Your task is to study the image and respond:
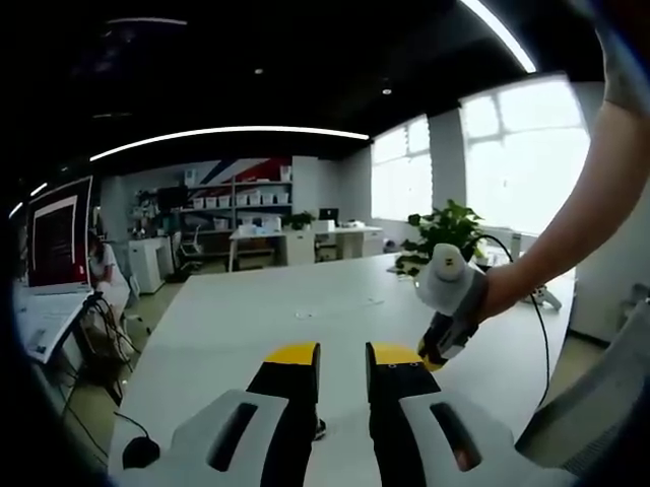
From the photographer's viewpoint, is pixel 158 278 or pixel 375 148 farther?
pixel 375 148

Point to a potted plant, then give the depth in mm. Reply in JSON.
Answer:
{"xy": [447, 228], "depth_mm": 943}

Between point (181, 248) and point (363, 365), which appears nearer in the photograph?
point (363, 365)

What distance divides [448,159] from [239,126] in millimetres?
3724

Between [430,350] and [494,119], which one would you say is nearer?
[430,350]

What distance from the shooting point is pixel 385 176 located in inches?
170.75

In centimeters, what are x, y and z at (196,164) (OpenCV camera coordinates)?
(-401.4, -233.8, 474.8)

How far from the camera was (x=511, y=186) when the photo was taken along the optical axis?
187.0 cm

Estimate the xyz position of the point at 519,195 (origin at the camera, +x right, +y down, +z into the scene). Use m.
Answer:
(2.085, -0.609, 1.783)

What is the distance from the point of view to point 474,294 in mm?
205

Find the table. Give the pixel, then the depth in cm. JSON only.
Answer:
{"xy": [254, 325], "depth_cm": 54.1}

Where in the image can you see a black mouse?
(140, 451)

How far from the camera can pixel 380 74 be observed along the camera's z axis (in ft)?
7.582

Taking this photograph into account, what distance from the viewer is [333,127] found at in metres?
4.209

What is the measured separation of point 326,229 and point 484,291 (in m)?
3.194

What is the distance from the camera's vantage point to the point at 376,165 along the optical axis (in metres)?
4.612

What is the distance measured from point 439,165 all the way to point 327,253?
114.96 inches

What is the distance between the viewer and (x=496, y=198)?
83.03 inches

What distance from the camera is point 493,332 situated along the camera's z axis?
0.437 metres

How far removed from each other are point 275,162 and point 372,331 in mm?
5981

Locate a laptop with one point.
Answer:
(56, 264)
